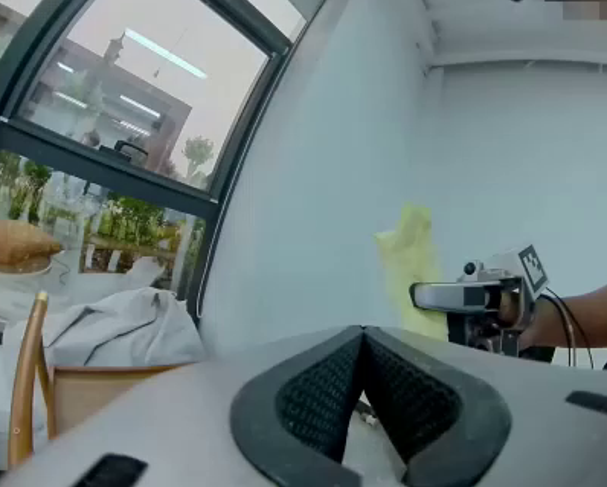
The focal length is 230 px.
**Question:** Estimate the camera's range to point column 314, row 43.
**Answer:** Around 32.3 inches.

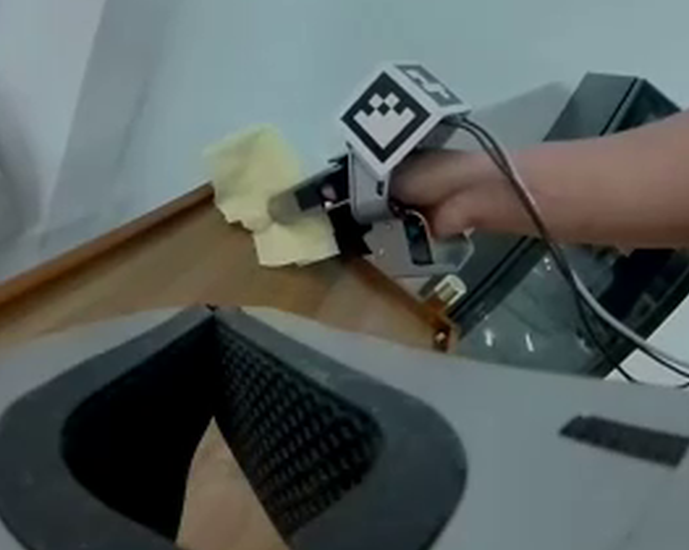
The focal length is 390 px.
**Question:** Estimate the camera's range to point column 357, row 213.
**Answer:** Around 12.4 inches.

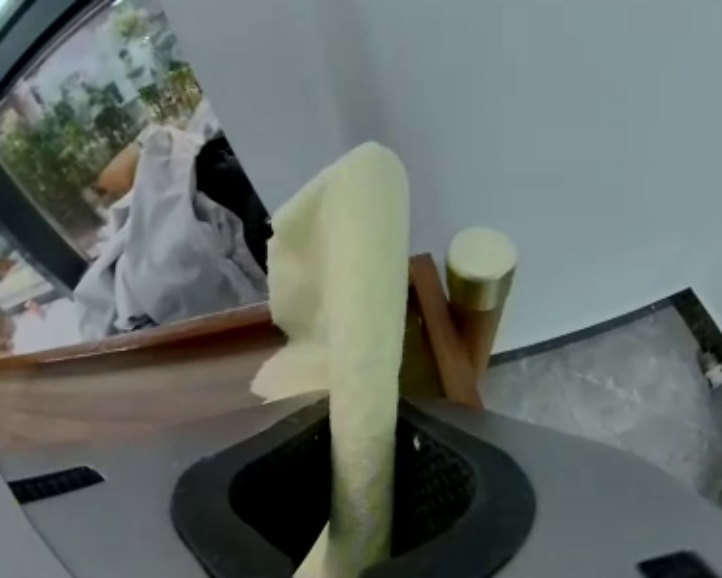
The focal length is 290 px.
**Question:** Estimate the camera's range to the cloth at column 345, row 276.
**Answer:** Around 3.6 inches.

